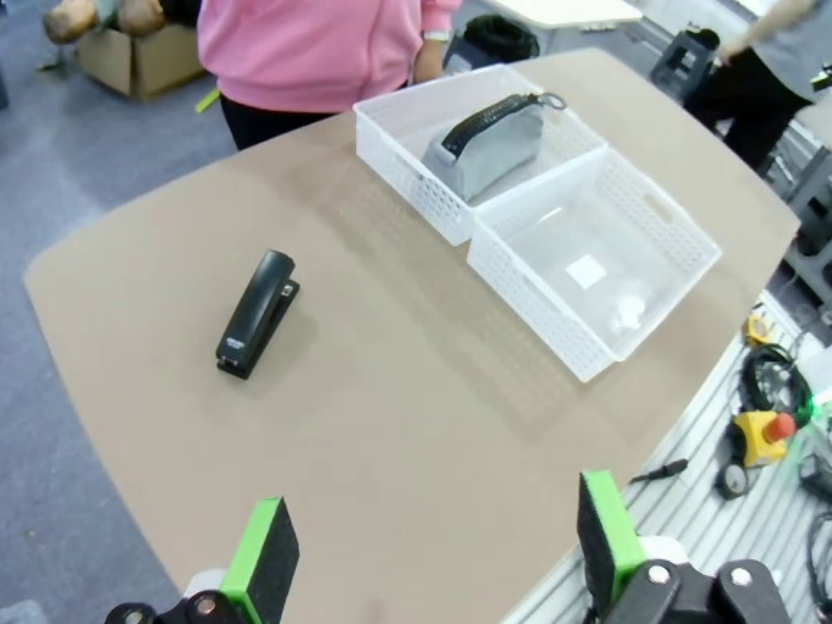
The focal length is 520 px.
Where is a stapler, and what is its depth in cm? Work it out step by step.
Position in the image: (257, 310)
Opposite edges: (230, 374), (288, 256)
Size in pixels = √((288 − 230)² + (374 − 256)²) = 131 px
Actual size ≈ 12.2 cm
Distance = focal length × actual size ÷ size in pixels = 520 × 12.2 ÷ 131 = 48.4 cm
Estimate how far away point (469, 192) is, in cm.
62.7
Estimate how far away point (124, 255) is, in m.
0.527
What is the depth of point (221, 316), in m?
0.508
